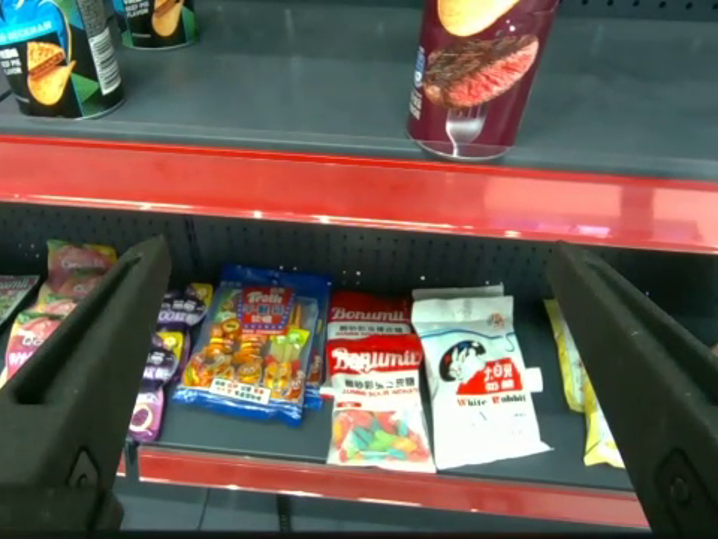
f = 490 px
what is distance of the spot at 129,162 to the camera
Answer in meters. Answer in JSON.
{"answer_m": 0.287}
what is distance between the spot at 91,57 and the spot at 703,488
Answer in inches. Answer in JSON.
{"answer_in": 13.4}
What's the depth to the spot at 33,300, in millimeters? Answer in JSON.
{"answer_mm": 714}
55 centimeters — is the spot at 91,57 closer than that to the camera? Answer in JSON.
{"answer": true}
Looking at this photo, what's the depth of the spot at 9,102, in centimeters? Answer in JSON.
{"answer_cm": 31.3}
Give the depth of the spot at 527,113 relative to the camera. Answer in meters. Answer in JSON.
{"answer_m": 0.328}
